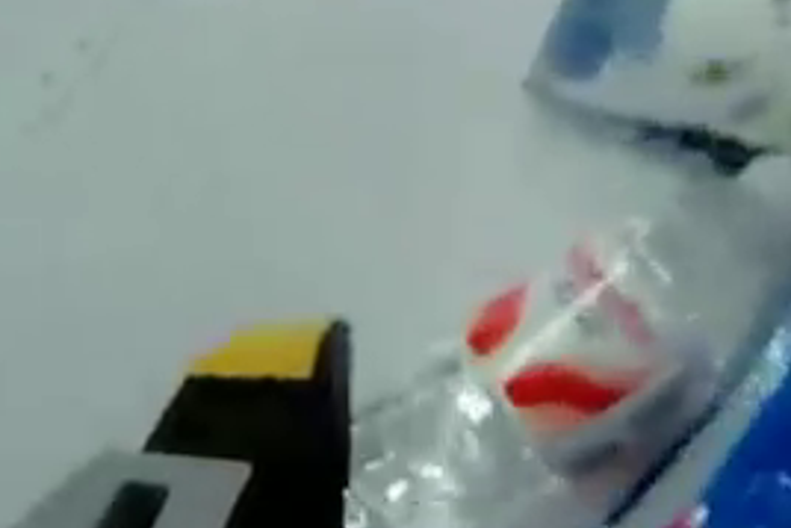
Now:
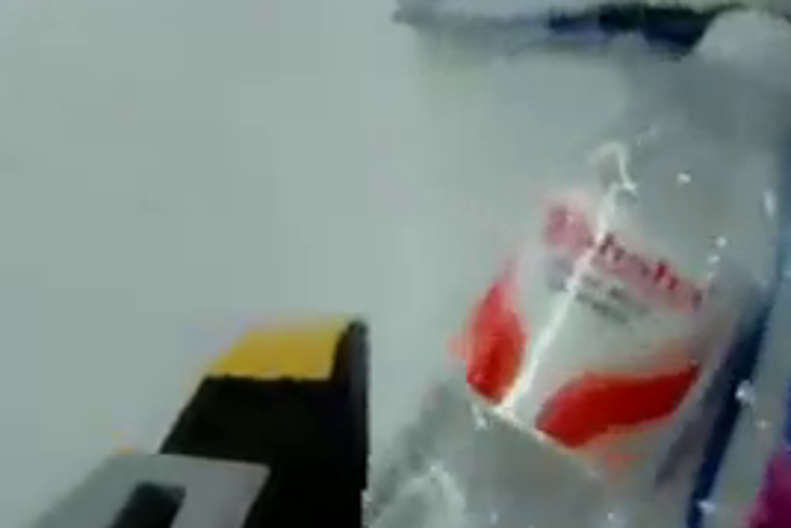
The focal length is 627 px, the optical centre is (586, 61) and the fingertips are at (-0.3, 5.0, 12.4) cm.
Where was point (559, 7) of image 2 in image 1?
[647, 115]
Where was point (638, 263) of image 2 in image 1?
[623, 304]
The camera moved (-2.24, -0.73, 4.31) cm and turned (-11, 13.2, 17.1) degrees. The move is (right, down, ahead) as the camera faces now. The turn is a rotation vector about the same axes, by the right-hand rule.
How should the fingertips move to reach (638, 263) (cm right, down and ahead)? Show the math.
Match in image 1: (623, 304)
Lens distortion: small
With the camera's turn undone = (623, 304) rotated by (11, -13.2, -17.1) degrees = (531, 176)
Parallax in x = 531 - 638 = -107 px
Pixels from centre = 531 - 586 = -55 px
Depth = (focal length * move right - pixels from centre * move ahead) / parallax = (627 * (-2.24) - (-55) * 4.31) / (-107) = (-1404.48 - (-237.05)) / (-107) = -1167.43 / (-107) = 10.9 cm
Right of the camera = (x - centre x) * depth / focal length = (638 - 586) * 10.9 / 627 = 0.9 cm
Down from the camera = (y - centre y) * depth / focal length = (263 - 61) * 10.9 / 627 = 3.5 cm
Offset = (right, down, depth) - fingertips = (0.9, 3.5, 10.9) - (-0.3, 5.0, 12.4) = (1.2, -1.5, -1.5) cm
Would the fingertips close on that exact spot? maybe
